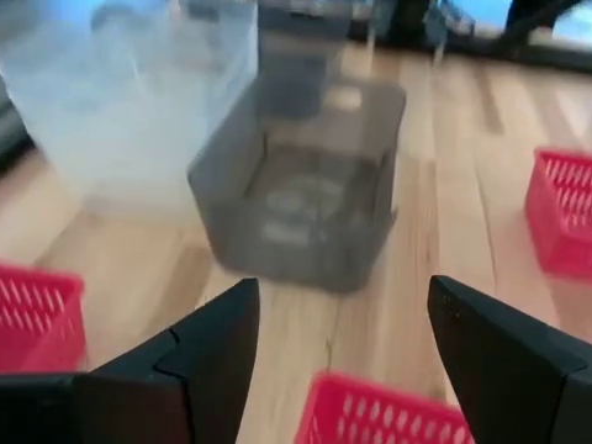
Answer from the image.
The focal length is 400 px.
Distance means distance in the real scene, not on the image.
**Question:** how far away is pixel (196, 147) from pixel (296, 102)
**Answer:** They're about 15.4 cm apart.

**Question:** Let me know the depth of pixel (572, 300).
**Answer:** Its depth is about 31.6 cm.

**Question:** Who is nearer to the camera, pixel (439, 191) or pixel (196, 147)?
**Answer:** That's pixel (196, 147).

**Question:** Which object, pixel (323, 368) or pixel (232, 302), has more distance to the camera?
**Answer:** Pixel (323, 368) is further away.

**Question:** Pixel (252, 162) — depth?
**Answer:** 39.5 cm, roughly.

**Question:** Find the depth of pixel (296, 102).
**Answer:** Around 40.8 cm.

